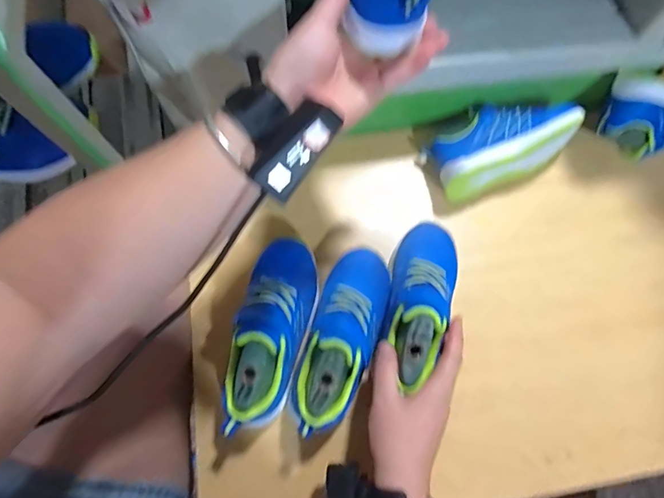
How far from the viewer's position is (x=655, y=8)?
1.485 feet

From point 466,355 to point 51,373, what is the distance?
43.4 cm

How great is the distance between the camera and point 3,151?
425 millimetres

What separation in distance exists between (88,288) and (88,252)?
22 mm

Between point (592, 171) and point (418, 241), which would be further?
point (592, 171)

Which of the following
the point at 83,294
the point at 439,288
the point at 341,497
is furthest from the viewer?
the point at 439,288

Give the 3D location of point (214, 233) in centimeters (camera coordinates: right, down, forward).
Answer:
(-8.3, -1.2, 30.1)

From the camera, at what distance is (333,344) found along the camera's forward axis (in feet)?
1.335

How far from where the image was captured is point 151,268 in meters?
0.280

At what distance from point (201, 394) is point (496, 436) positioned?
0.338 meters

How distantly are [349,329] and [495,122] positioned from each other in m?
0.321

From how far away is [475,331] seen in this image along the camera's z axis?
0.532 meters

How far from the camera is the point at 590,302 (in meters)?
0.525

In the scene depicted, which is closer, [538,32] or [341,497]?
[341,497]

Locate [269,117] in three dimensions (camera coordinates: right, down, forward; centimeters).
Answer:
(-4.3, -9.2, 28.8)

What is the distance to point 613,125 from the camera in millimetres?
532

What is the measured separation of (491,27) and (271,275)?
42.0cm

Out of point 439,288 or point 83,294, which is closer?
point 83,294

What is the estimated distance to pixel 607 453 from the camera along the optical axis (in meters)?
0.478

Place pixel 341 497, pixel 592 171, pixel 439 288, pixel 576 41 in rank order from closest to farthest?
pixel 341 497 → pixel 439 288 → pixel 576 41 → pixel 592 171

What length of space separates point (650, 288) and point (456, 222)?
10.06 inches

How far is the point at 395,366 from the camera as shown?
1.374ft

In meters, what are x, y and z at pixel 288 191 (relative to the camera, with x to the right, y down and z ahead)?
(-0.029, -0.038, 0.276)
